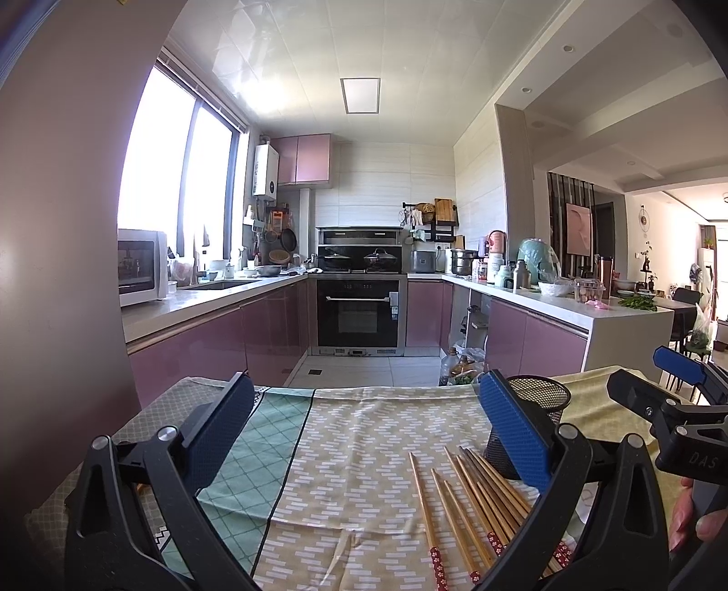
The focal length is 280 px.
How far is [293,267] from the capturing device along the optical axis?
266.6 cm

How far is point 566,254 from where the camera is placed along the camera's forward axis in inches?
116.21

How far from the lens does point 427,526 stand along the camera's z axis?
0.585 ft

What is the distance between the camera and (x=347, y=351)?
257.6cm

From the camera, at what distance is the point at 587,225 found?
9.340 feet

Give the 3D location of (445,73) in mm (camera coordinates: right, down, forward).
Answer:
(560, -1560, 1467)

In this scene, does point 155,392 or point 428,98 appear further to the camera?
point 428,98

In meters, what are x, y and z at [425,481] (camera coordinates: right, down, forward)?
(0.062, 0.198, 0.243)

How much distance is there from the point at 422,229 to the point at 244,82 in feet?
7.34

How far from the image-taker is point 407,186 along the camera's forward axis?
2901mm

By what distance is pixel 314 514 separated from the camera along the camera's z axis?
0.637ft

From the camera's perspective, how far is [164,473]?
0.05m

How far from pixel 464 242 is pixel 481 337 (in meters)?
1.31

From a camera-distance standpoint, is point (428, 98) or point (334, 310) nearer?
point (428, 98)

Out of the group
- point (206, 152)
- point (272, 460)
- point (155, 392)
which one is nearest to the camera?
point (272, 460)

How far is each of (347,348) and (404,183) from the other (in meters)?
1.85

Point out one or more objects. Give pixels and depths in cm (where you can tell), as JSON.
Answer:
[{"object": "chopsticks", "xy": [473, 500], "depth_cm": 20.2}, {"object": "kitchen floor", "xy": [355, 368], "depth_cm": 228.7}, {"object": "mesh cup", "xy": [542, 396]}]

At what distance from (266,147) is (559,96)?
2692 mm
